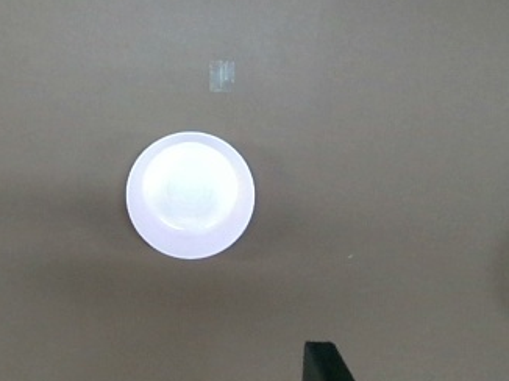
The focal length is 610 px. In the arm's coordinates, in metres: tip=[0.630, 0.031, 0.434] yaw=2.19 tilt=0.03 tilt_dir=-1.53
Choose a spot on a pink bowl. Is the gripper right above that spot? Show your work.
Pink bowl: pixel (189, 194)
Where the gripper would land: (168, 156)
Offset right in the image: about 0.021 m
Offset up in the image: about -0.038 m
Image right, in the arm's axes = (cos(yaw), sin(yaw)) = (cos(2.19), sin(2.19)) = (-0.580, 0.814)
Image up, in the arm's axes = (-sin(yaw), cos(yaw)) = (-0.814, -0.580)
Move = offset right * image right + offset up * image up = 0.021 * (-0.580, 0.814) + (-0.038) * (-0.814, -0.580) = (0.019, 0.039) m
Goal = tip + move = (0.630, 0.031) + (0.019, 0.039) = (0.649, 0.070) m
Length of the move = sqrt(0.019^2 + 0.039^2) = 0.043 m
Lined up (within 0.02 m)? 0.043 >= 0.02, so no
